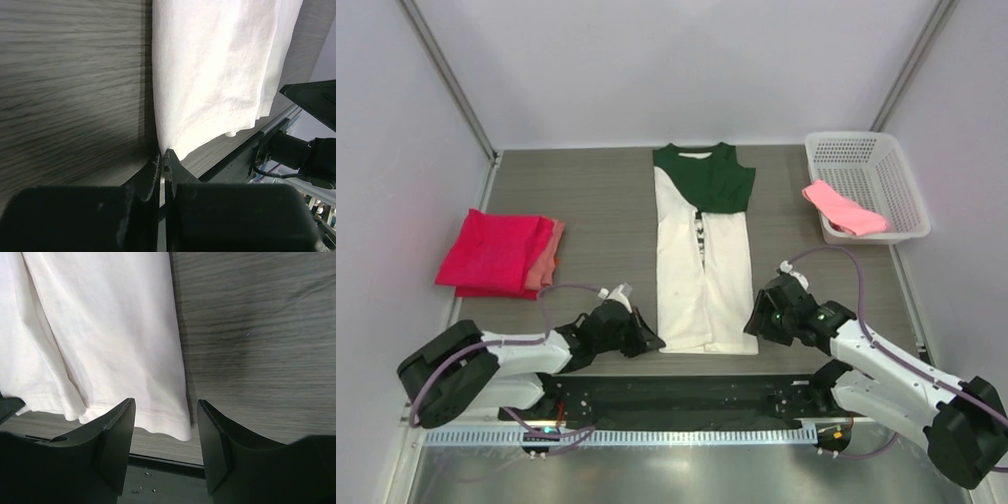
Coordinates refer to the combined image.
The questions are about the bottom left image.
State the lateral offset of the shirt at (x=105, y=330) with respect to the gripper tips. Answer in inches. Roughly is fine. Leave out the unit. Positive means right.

-2

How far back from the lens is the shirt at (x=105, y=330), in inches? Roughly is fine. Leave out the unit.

6

